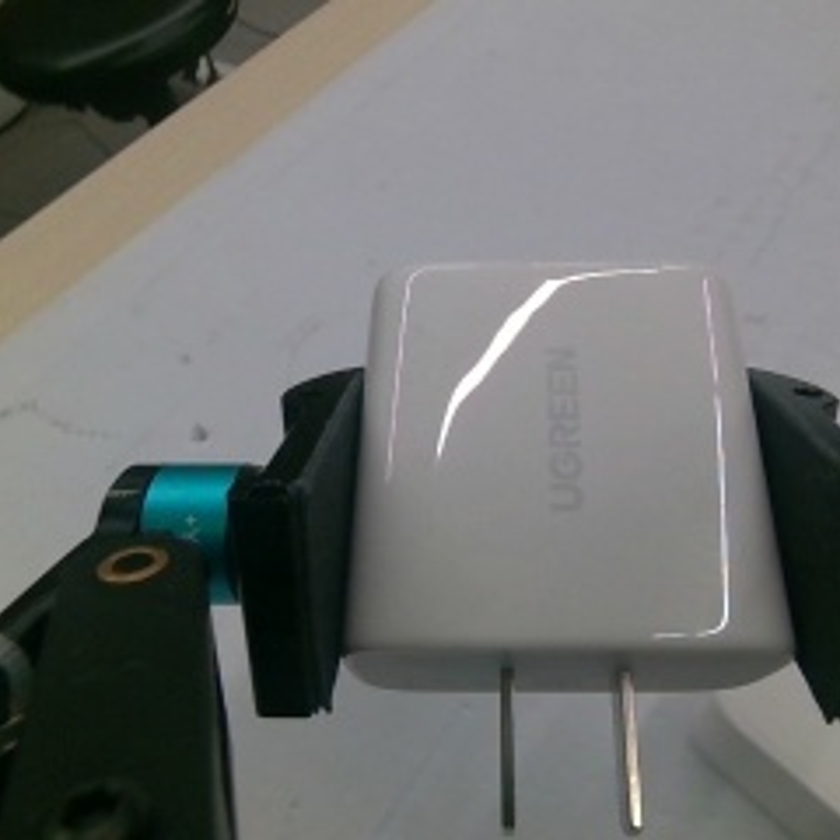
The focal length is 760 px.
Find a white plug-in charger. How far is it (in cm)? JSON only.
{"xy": [561, 568], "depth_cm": 8.1}
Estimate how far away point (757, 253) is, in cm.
25.4
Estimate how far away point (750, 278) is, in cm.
24.8
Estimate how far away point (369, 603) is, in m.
0.083
